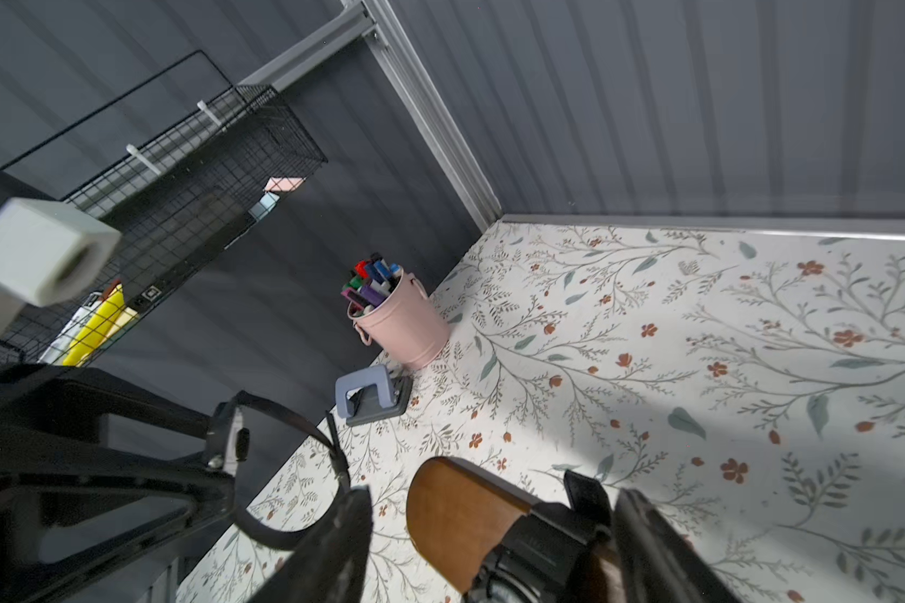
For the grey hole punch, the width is 67 mm.
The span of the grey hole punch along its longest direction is 111 mm.
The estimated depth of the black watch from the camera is 125 mm.
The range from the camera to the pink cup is 488 mm.
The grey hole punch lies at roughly 477 mm from the camera.
